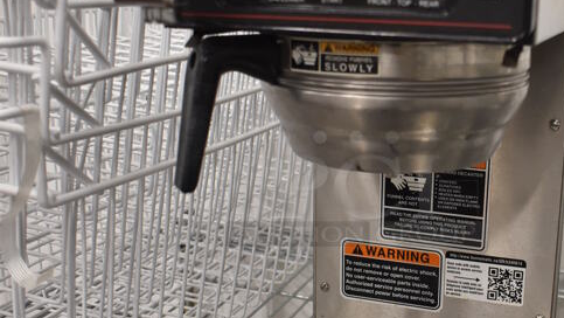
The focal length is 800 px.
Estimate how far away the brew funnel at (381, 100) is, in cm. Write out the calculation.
Edge pixels: (264, 87), (526, 95)
Real size ≈ 17.7 cm
Size in the image = √((526 - 264)² + (95 - 87)²) = 262 px
Distance = focal length · real size / size in the image = 800 · 17.7 / 262 = 54.0 cm
